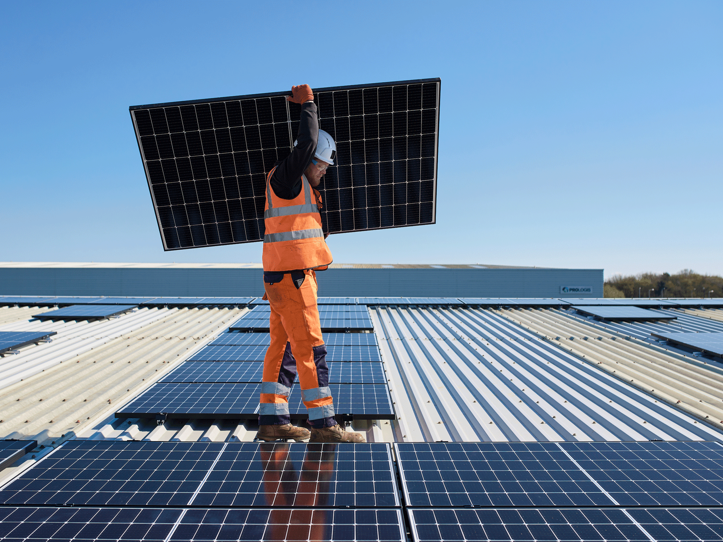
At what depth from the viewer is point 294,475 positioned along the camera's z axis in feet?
12.9

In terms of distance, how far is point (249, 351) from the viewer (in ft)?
28.9

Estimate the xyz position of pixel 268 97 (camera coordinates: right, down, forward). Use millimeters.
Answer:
(-1556, -2897, 6315)

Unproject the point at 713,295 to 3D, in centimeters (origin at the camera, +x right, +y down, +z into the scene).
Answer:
(6138, 425, 6940)

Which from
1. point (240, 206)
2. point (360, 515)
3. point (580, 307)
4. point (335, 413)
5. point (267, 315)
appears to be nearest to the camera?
point (360, 515)

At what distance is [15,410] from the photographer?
607 centimetres

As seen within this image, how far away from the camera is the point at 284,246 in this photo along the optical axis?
4.77m

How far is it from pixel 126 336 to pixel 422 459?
1022cm

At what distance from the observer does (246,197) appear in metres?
6.72

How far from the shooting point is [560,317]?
1485cm

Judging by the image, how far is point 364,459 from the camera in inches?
167

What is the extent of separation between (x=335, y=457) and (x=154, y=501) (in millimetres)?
1805

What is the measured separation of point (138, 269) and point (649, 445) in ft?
110

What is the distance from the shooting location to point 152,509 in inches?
133

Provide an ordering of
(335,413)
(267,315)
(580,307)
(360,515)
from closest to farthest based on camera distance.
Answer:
1. (360,515)
2. (335,413)
3. (267,315)
4. (580,307)

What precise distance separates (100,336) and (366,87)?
1031 cm

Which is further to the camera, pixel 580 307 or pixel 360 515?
pixel 580 307

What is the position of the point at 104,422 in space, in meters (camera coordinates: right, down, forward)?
(-3.93, 2.31, 5.68)

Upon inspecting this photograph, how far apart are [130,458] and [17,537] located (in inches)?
46.2

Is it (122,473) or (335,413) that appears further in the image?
(335,413)

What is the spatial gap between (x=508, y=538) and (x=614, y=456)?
216cm

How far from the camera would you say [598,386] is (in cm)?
763

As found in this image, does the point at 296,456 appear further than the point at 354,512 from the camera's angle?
Yes
